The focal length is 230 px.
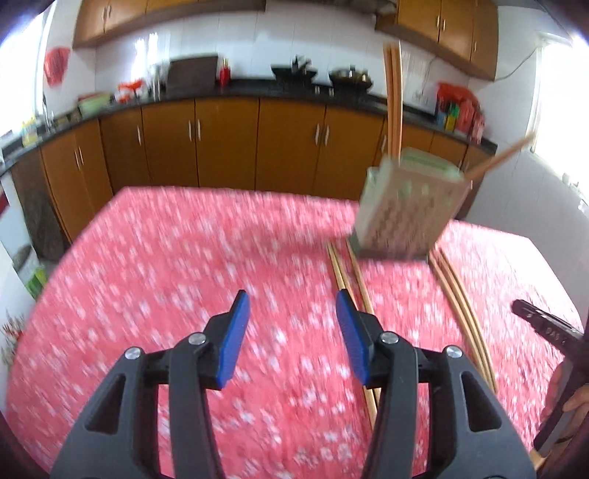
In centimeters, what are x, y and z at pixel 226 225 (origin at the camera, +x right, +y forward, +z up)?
(-9.6, 31.4, 2.2)

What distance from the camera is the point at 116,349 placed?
148 mm

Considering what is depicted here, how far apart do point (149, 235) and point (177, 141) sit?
1166 mm

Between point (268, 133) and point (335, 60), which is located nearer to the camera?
point (268, 133)

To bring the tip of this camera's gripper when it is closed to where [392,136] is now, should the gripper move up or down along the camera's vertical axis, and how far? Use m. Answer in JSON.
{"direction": "up", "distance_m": 0.133}

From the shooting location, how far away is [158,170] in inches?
49.08

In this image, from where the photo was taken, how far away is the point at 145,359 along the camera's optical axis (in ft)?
0.202

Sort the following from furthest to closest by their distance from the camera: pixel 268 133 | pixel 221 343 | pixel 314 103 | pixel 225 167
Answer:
pixel 225 167, pixel 268 133, pixel 314 103, pixel 221 343

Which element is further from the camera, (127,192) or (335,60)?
(335,60)

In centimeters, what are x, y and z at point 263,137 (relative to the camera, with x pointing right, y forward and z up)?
(-17.8, 120.6, 59.3)

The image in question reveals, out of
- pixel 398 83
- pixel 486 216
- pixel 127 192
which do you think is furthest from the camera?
pixel 486 216

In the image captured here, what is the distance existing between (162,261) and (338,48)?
1.870 meters

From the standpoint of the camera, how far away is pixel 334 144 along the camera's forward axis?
1.260m

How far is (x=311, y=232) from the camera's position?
0.325 m

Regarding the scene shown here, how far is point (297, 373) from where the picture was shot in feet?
0.560

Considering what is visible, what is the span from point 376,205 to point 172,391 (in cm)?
24.7

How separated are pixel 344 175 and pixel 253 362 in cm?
138.0

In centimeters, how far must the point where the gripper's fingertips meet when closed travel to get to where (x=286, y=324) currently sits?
9.1

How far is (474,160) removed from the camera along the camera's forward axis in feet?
4.265

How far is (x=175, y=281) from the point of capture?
0.226 m

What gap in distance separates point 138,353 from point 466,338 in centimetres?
31.6

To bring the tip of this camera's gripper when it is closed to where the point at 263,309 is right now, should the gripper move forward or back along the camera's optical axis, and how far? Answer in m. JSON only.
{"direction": "forward", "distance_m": 0.088}

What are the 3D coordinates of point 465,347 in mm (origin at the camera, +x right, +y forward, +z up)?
(208, 192, -129)

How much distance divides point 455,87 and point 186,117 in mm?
2204

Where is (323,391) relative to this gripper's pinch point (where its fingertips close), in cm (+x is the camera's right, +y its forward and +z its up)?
(2.5, 2.9, -9.2)

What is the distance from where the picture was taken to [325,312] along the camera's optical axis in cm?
22.4
